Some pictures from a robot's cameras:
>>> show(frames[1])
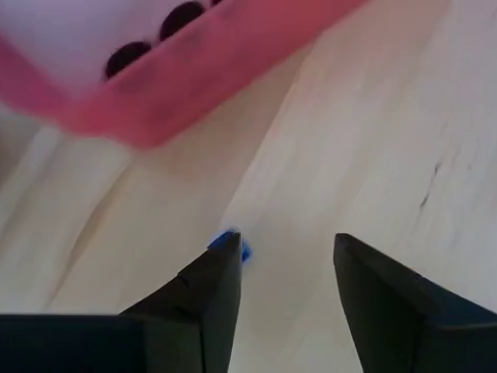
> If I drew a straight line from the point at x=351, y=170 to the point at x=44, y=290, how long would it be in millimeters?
141 mm
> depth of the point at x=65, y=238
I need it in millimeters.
145 mm
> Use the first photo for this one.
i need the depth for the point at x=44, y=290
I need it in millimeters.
142 mm
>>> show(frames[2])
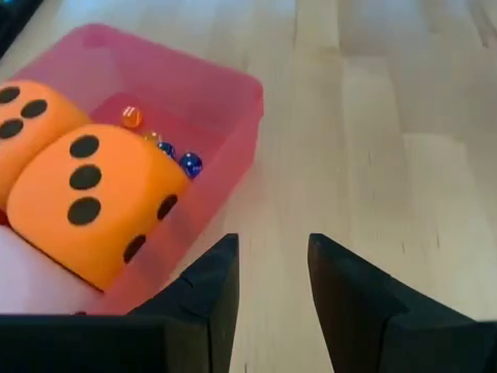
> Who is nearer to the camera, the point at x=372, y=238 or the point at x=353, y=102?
The point at x=372, y=238
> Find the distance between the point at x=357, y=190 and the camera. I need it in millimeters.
261 mm
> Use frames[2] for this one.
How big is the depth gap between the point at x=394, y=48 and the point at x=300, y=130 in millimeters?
53 mm
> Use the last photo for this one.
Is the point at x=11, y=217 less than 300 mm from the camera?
Yep
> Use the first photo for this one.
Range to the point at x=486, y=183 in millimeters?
144 mm
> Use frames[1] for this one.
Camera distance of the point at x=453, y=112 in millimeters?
149 mm
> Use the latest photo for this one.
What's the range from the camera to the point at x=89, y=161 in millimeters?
186 mm
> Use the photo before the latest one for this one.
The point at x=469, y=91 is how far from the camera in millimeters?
151 mm
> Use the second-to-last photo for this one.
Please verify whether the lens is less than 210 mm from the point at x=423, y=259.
Yep
